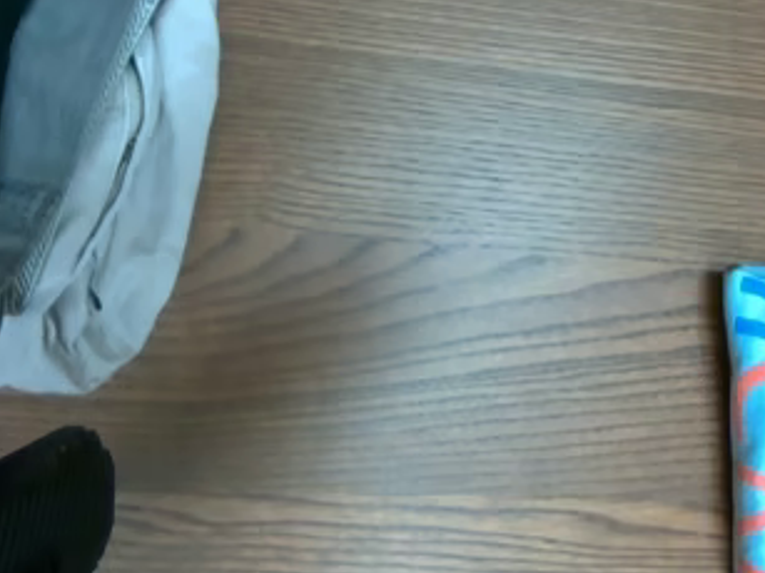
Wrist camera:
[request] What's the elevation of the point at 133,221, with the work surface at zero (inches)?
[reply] Its height is 1.2 inches.
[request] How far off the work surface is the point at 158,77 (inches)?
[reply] It's 1.6 inches up.
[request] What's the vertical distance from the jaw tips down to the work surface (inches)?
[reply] The drop is 11.8 inches.
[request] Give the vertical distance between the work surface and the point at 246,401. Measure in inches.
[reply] Its height is 0.0 inches.
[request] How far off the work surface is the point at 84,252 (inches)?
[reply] Its height is 1.7 inches.
